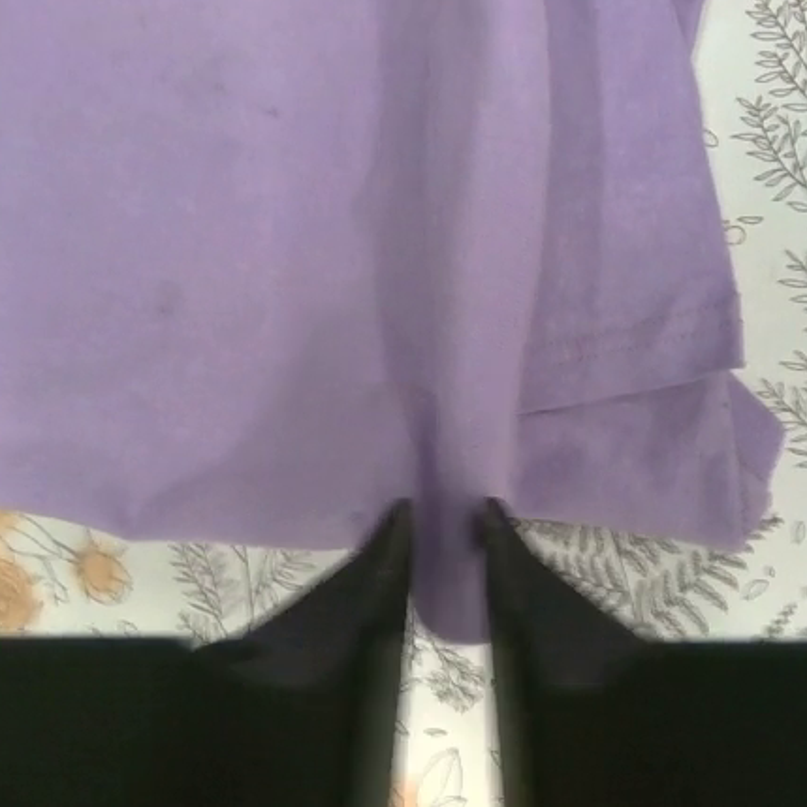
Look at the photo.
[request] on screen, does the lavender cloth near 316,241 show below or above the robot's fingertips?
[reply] above
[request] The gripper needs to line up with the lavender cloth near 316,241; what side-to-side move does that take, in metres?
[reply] left: 0.036 metres
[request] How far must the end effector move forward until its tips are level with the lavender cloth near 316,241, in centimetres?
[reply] 8.2 centimetres
